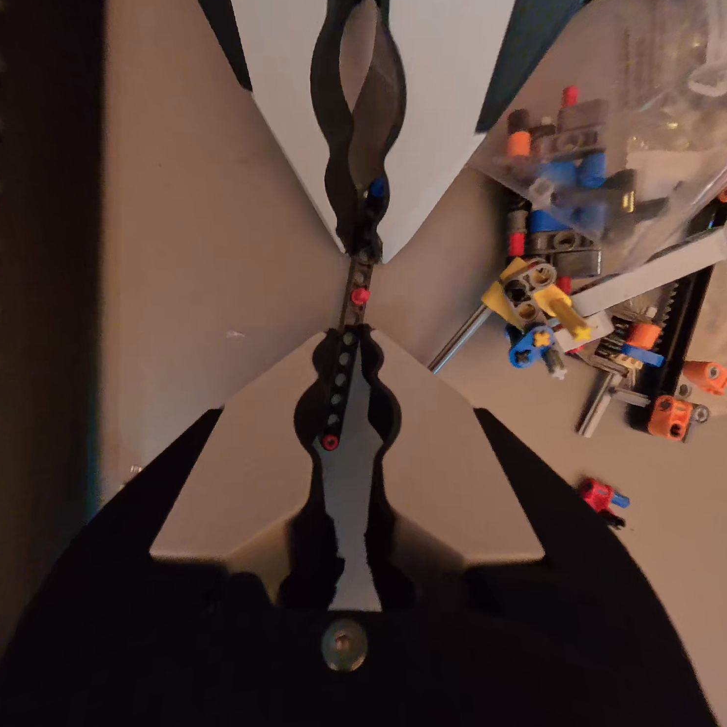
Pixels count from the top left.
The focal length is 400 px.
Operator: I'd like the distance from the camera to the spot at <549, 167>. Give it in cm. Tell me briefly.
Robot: 14.5 cm or so.
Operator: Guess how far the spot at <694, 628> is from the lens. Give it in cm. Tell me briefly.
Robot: Depth: 16.4 cm.
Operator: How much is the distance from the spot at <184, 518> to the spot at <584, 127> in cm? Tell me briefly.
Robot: ~17.1 cm
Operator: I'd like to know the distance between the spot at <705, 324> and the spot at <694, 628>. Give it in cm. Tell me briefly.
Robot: Around 12.3 cm.
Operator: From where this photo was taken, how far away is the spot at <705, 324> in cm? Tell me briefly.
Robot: Depth: 16.4 cm.
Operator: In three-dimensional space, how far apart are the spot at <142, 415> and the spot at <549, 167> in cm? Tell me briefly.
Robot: Approximately 18.4 cm.
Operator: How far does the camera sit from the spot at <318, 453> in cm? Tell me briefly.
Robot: Close to 16.3 cm.
